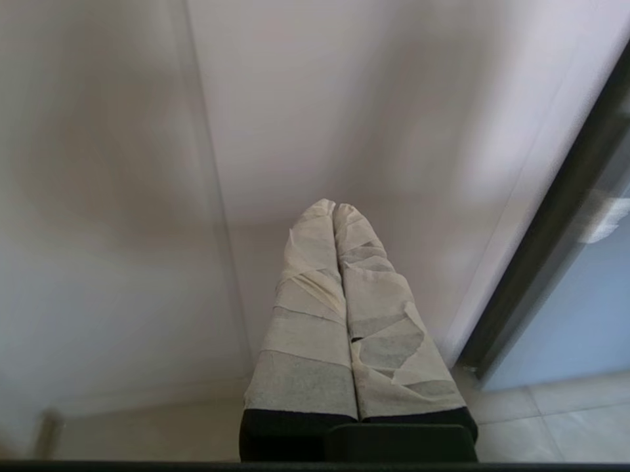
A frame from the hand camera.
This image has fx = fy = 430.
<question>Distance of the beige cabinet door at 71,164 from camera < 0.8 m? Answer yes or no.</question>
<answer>Yes</answer>
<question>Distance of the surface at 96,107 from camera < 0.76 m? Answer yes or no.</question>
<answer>Yes</answer>
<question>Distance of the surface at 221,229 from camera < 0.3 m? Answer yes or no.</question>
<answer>No</answer>
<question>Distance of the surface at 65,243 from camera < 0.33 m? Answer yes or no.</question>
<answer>No</answer>
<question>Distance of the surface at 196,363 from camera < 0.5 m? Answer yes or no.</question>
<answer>No</answer>
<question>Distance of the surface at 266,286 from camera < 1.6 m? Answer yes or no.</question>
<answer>Yes</answer>
